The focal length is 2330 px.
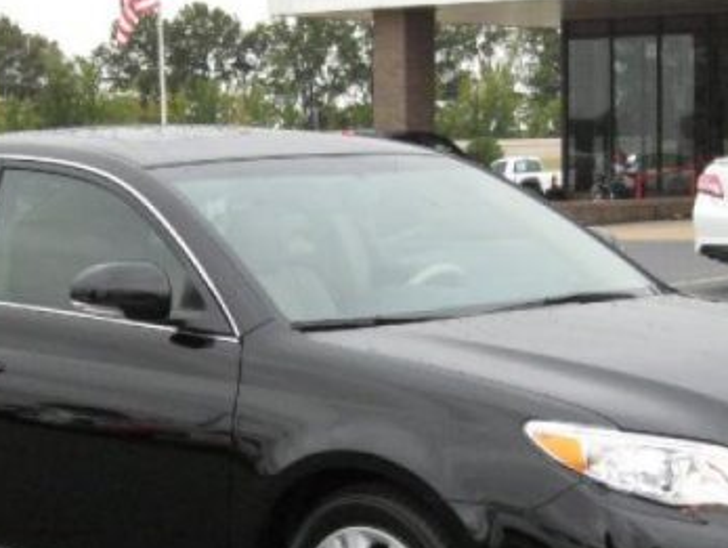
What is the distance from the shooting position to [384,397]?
19.7ft

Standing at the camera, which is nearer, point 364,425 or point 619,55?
point 364,425

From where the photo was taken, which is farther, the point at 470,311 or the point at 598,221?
the point at 598,221

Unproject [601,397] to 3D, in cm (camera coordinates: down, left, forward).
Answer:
(31, -60, 585)

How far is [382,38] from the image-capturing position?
41.4 metres

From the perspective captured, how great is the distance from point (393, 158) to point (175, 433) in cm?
154

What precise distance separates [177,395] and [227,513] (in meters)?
0.39

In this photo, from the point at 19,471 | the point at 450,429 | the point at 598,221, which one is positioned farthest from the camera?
the point at 598,221

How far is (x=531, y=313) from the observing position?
6.74 metres

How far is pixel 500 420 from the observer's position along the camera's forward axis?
581cm

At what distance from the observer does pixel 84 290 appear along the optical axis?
6.56 metres

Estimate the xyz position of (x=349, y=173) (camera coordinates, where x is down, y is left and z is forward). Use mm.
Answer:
(-315, 46, 7349)

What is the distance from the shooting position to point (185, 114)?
247 ft

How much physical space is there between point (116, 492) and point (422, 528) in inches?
45.7

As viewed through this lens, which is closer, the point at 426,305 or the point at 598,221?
the point at 426,305

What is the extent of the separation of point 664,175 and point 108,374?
34820mm

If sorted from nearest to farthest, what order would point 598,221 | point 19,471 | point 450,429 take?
point 450,429 < point 19,471 < point 598,221

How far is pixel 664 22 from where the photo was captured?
40513mm

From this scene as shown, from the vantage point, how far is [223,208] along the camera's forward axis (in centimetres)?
689

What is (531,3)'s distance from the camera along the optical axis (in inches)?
1558

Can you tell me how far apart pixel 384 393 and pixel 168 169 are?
1369 mm

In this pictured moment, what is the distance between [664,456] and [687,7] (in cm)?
3465

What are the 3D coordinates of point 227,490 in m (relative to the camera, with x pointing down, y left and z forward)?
(0.59, 0.37, 6.33)
